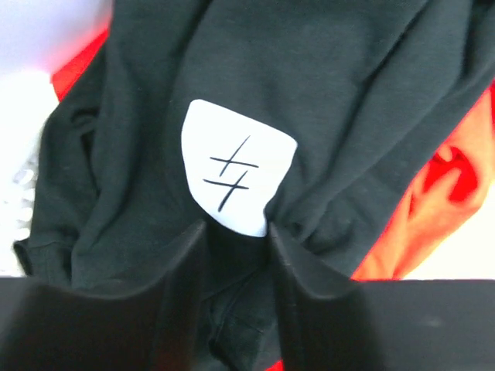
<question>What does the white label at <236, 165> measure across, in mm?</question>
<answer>I'd estimate 41 mm.</answer>
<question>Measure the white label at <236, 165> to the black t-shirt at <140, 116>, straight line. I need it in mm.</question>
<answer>The distance is about 47 mm.</answer>
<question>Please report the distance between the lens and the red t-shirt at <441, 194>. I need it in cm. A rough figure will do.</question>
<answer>It's 18 cm away.</answer>
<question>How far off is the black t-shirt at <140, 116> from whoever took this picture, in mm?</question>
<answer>Looks like 127 mm.</answer>
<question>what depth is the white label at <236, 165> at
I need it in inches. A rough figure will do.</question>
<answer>The white label at <236, 165> sits about 5 in away.</answer>
